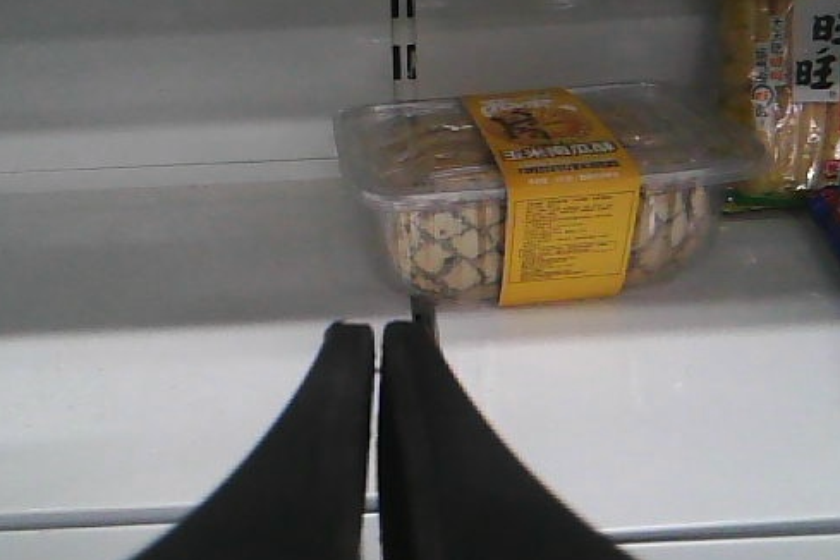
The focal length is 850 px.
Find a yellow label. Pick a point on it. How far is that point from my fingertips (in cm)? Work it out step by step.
Where the fingertips would meet: pixel (382, 383), depth ~ 12.0 cm
Yellow label: pixel (572, 177), depth ~ 46.1 cm
Ahead = object depth - fingertip depth = 46.1 - 12.0 = 34.1 cm
Right of the fingertips ~ 10.3 cm
Down from the fingertips ~ -2.7 cm
Total distance = sqrt(ahead**2 + right**2 + down**2) = sqrt(34.1**2 + 10.3**2 + (-2.7)**2) = 35.7 cm
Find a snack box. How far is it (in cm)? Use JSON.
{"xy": [445, 186], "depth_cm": 46.7}
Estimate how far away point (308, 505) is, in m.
0.07
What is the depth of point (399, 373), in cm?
9.9
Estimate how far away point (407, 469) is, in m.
0.08
